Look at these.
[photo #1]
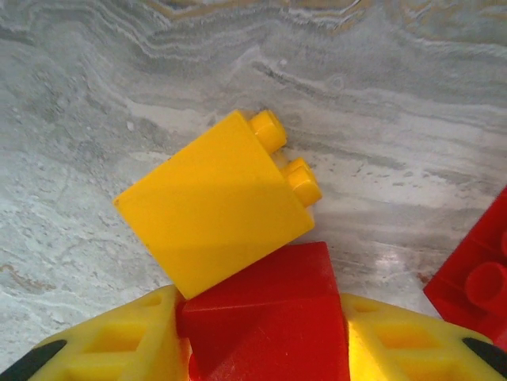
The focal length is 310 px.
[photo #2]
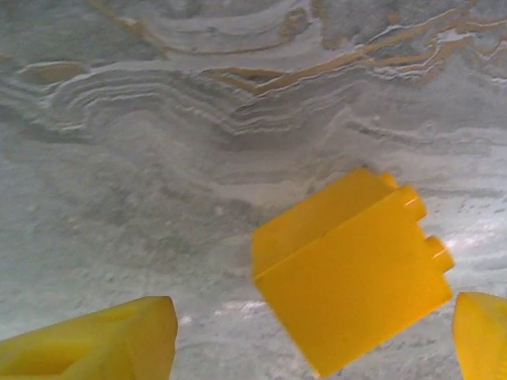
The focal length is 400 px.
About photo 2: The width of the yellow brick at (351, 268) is 4 centimetres.
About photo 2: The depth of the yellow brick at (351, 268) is 9 centimetres.
